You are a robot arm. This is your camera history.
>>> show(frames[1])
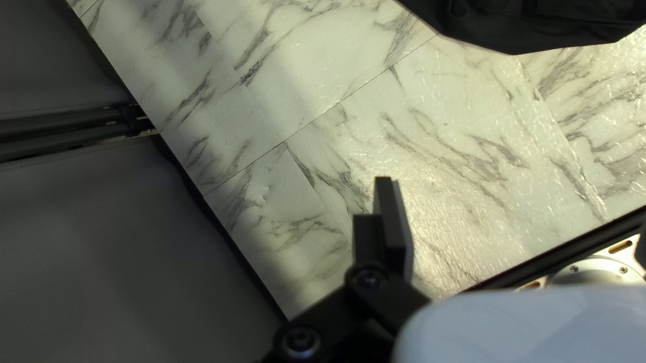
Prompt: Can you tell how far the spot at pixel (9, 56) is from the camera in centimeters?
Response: About 53.6 centimeters.

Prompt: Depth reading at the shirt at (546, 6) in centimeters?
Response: About 48.3 centimeters.

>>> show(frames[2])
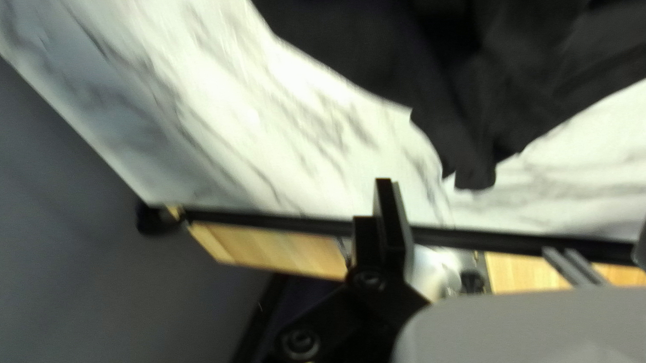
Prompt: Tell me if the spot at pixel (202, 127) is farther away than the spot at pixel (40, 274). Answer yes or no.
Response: No.

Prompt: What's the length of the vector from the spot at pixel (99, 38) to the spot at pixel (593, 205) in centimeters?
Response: About 46.3 centimeters.

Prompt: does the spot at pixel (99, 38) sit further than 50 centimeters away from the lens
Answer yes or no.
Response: No.

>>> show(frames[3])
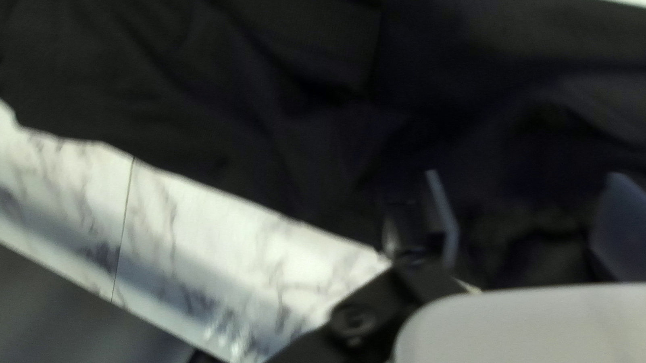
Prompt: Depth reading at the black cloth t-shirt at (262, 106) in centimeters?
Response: About 20.8 centimeters.

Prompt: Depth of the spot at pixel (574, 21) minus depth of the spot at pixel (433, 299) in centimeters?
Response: About 7.3 centimeters.

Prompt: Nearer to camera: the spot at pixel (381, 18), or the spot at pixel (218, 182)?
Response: The spot at pixel (381, 18).

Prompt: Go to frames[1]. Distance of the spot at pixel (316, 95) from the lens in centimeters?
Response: About 58.5 centimeters.

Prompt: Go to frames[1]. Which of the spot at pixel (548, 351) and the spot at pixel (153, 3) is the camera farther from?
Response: The spot at pixel (153, 3).

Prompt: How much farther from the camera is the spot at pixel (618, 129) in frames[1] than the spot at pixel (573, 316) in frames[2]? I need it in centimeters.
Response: 43.0 centimeters.

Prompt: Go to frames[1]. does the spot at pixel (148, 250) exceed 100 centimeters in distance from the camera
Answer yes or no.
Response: No.

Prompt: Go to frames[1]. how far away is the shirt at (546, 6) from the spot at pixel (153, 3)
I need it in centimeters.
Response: About 49.8 centimeters.

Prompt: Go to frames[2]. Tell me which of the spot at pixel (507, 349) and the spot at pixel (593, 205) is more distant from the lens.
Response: The spot at pixel (593, 205).

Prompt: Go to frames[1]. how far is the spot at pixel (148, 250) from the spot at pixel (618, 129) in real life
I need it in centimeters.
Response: About 58.3 centimeters.

